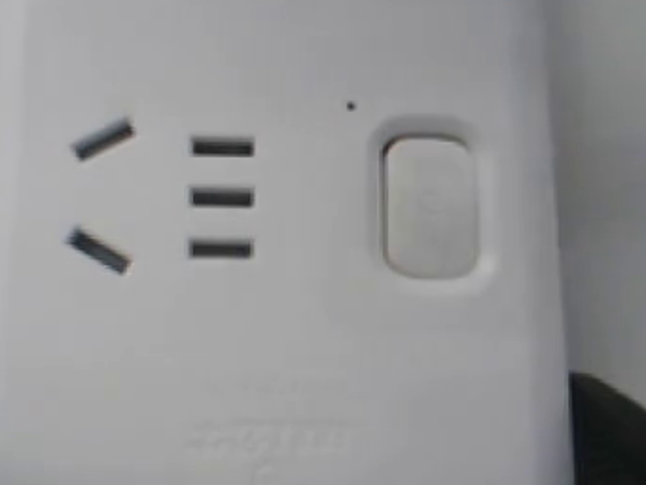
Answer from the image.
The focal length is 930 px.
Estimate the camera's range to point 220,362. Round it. Approximately 4 inches
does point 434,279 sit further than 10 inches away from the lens No
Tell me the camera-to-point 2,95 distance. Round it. Approximately 4 inches
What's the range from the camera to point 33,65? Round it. Approximately 4 inches
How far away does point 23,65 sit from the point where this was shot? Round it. Approximately 4 inches
